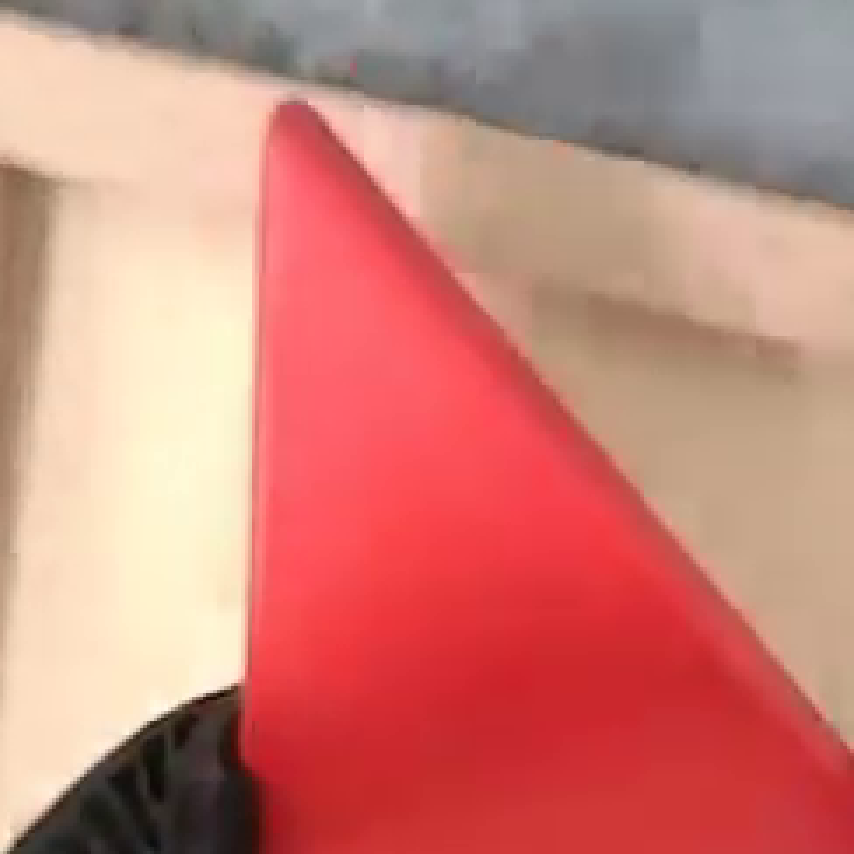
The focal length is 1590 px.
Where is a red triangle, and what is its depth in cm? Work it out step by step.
Pixel: (558, 813)
Edges: (248, 688), (811, 708)
Span in pixels = √((811 − 248)² + (708 − 688)²) = 563 px
True span ≈ 3.9 cm
Depth = focal length × true span / span in pixels = 1590 × 3.9 / 563 = 11.0 cm
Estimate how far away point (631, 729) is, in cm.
11.0
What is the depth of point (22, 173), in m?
0.14
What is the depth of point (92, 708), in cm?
14.7
